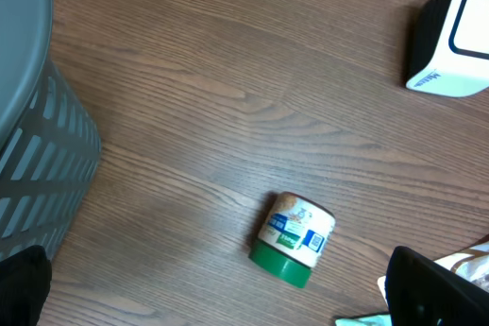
> sideways move needed to align with the grey slatted basket at (0,140) (cm)?
6.5 cm left
> Distance of the grey slatted basket at (0,140) from the lens (cm)?
around 9.9 cm
> L/R offset to the jar at (298,227) from the tips (cm)?
9.6 cm right
> Would moving the gripper 24 cm in its pointing direction leave it still before the jar at (298,227)?
no
